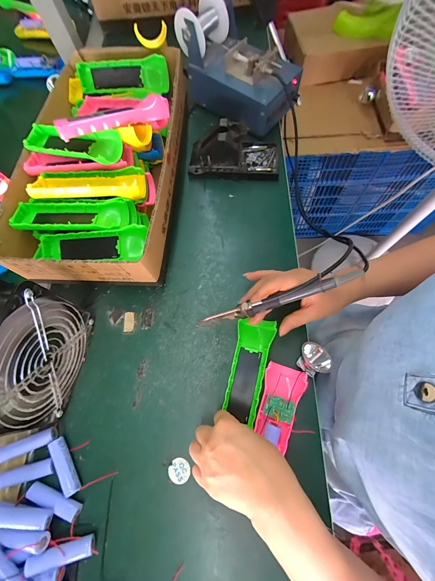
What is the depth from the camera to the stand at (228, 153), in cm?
43.8
